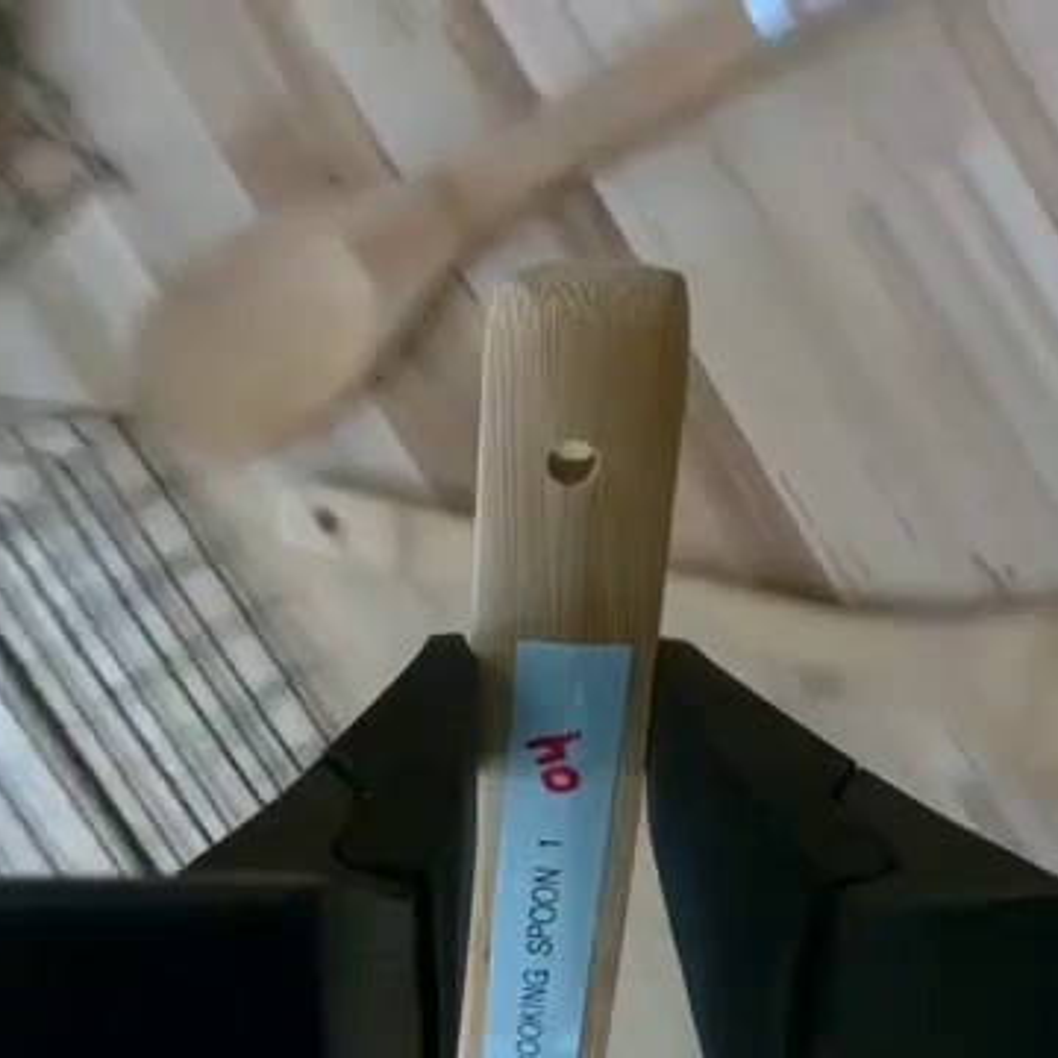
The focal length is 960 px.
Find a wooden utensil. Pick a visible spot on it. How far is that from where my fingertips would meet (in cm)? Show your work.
Where the fingertips would meet: at (564, 703), depth ≈ 11.0 cm
Wooden utensil: at (592, 351), depth ≈ 8.9 cm
Forward = object depth - fingertip depth = 8.9 - 11.0 = -2.1 cm
Right of the fingertips ≈ 0.1 cm
Down from the fingertips ≈ -3.6 cm
Straight-line distance = √(forward² + right² + down²) = √((-2.1)² + 0.1² + (-3.6)²) = 4.2 cm
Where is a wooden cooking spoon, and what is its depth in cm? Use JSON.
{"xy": [277, 321], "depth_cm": 29.7}
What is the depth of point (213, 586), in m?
0.329
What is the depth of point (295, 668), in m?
0.329
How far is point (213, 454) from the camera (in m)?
0.315
